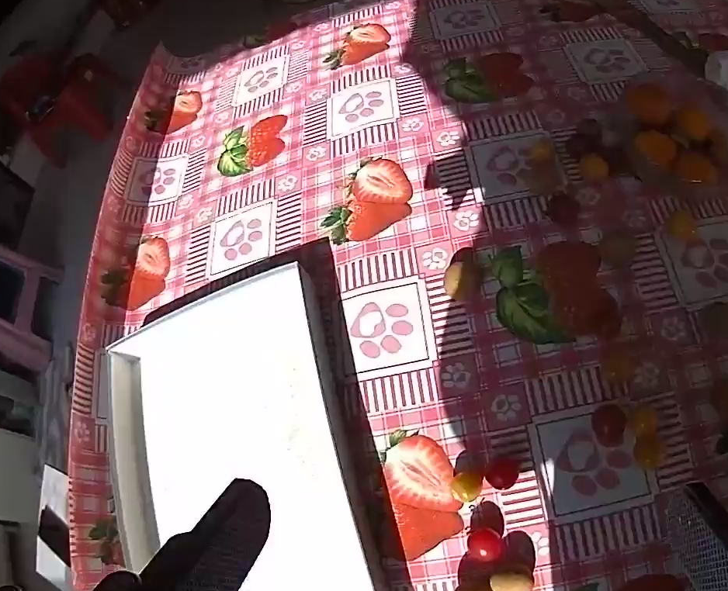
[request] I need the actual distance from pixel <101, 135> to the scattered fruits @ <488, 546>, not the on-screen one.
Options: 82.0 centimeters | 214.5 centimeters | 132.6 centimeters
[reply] 214.5 centimeters
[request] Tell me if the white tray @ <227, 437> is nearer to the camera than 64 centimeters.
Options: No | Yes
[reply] Yes
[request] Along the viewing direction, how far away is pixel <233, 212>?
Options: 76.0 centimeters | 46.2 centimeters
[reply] 46.2 centimeters
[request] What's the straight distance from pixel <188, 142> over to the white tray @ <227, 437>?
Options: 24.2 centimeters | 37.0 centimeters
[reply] 37.0 centimeters
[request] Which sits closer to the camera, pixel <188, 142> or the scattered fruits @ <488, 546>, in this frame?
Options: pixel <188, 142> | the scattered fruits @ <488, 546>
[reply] the scattered fruits @ <488, 546>
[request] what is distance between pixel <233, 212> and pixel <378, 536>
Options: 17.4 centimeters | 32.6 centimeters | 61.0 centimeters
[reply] 32.6 centimeters
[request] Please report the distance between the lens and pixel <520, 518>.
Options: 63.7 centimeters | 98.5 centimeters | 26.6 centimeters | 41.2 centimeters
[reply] 26.6 centimeters
